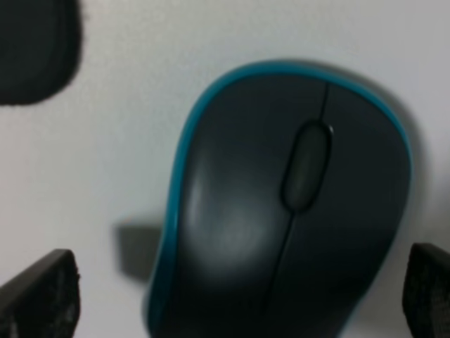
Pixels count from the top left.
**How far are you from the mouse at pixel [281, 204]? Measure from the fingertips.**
Around 35 mm

